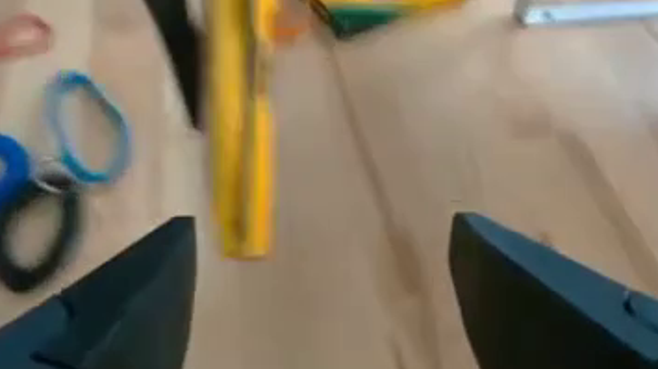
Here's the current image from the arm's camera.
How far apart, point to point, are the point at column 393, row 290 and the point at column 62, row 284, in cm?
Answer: about 14.1 cm
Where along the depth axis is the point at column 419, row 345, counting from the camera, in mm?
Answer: about 253 mm
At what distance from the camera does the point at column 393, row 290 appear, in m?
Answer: about 0.266 m
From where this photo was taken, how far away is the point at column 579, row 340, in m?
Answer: about 0.075 m
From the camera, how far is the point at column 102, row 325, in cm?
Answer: about 6.5 cm
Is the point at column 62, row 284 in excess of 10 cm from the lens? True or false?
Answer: true
